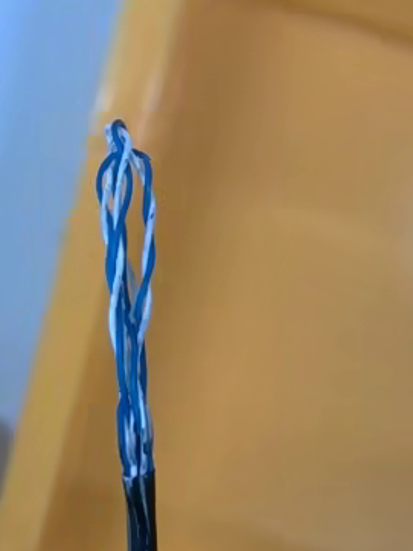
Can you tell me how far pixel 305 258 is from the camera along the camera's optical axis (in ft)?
0.83

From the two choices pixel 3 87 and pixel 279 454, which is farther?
pixel 279 454

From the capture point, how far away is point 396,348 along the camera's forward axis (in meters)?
0.26

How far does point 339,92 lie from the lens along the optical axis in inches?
9.55

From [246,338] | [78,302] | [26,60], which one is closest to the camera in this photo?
[78,302]

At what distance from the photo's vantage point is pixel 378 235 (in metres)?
0.25

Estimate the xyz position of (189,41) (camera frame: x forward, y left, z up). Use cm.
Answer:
(23.4, 0.7, 8.9)

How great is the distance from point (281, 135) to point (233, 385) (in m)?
0.10

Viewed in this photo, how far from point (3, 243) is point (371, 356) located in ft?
0.53

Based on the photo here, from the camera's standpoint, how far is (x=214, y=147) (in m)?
0.24

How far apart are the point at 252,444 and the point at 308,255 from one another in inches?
3.38

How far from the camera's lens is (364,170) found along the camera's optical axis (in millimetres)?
248

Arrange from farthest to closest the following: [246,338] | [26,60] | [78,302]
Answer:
[246,338] > [26,60] > [78,302]

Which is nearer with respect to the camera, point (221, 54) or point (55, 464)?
point (55, 464)

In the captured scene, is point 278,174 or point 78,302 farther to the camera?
point 278,174

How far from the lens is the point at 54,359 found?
0.19 m

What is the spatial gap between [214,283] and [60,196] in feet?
0.24

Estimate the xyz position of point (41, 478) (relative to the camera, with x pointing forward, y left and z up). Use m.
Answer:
(0.197, 0.056, -0.069)

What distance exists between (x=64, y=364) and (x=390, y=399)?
147 mm

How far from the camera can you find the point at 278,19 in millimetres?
236

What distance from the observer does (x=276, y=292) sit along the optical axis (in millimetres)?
254

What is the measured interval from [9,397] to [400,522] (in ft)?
0.61

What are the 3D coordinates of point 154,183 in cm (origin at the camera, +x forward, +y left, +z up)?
(24.2, 2.1, 3.6)
